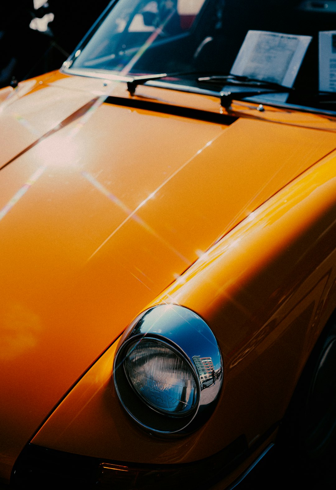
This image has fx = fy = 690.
Relative to the camera, the paper document on dashboard located at 271,58 sits at a depth of six feet.
From the chrome headlight bezel located at 184,348 to the paper document on dashboard located at 271,58 it is three feet.
